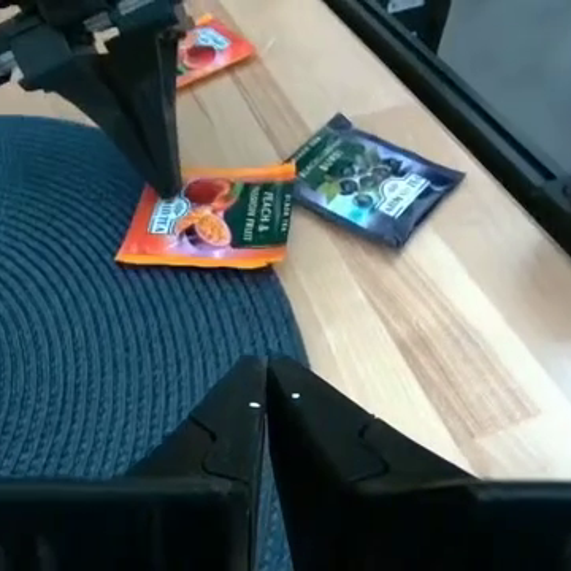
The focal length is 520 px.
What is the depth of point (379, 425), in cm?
7.3
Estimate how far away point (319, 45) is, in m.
0.334
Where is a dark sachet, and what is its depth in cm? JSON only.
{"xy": [370, 184], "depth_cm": 24.9}
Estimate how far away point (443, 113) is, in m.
0.285
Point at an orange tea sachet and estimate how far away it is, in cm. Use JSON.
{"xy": [216, 227], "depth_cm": 24.3}
